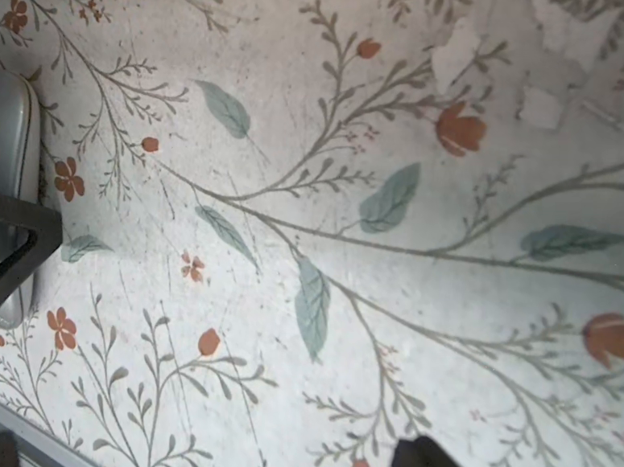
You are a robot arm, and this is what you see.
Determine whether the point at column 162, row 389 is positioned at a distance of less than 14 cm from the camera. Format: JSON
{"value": false}

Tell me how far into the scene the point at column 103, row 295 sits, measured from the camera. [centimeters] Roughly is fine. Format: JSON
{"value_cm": 22}

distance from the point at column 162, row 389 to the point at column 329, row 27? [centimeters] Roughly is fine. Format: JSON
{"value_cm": 14}

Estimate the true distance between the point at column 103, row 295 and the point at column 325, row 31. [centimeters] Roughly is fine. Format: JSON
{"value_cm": 14}

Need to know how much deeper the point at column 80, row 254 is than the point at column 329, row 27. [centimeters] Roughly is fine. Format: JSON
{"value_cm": 6}

